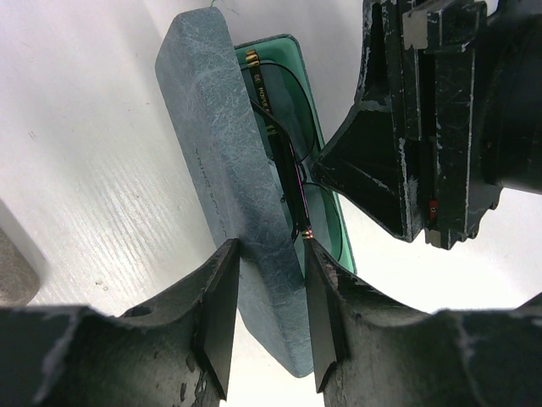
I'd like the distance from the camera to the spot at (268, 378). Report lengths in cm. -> 23.6 centimetres from the camera.
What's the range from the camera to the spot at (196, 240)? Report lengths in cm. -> That's 20.8 centimetres.
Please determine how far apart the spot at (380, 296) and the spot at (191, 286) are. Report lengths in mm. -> roughly 50 millimetres
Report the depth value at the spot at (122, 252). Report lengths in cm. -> 19.8 centimetres.
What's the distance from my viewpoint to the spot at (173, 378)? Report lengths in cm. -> Estimated at 5.7 centimetres.
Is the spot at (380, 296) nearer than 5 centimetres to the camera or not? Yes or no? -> No
